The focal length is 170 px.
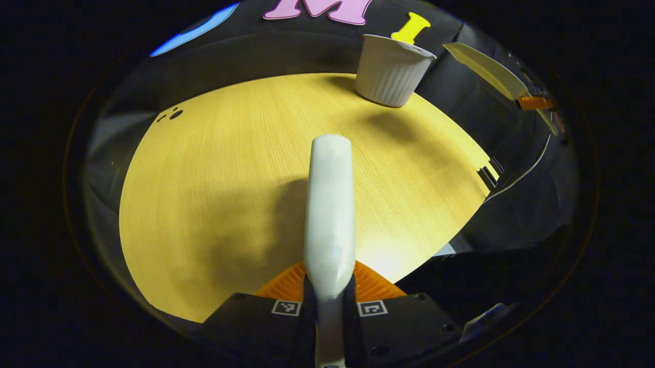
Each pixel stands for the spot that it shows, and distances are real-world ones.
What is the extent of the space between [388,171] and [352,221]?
0.580 feet

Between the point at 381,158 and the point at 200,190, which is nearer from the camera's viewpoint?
the point at 200,190

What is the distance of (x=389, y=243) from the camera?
0.197m

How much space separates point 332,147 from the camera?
5.63 inches

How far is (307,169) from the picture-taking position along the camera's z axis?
24.8 cm

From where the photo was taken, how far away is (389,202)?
23.1cm

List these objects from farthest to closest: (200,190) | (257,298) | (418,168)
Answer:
(418,168) > (200,190) > (257,298)

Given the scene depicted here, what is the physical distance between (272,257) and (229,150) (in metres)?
0.222

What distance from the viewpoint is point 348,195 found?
126 mm

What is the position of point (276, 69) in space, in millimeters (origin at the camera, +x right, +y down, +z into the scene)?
(-191, -505, 446)

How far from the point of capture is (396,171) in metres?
0.268

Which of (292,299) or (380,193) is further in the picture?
(380,193)

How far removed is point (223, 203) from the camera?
20.3 cm

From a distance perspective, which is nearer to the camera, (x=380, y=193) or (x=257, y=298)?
(x=257, y=298)

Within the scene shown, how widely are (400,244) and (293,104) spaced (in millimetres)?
404

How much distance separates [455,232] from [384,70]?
450 mm

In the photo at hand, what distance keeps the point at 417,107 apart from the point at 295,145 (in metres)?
0.492

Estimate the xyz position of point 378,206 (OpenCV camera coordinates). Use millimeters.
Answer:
(75, 32, 226)

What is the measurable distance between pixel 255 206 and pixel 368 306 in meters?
0.192

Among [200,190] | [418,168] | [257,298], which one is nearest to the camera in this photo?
[257,298]

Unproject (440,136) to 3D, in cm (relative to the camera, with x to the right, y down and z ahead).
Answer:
(32.6, -16.6, 36.9)

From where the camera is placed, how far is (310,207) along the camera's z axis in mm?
121

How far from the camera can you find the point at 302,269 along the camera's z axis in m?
0.116
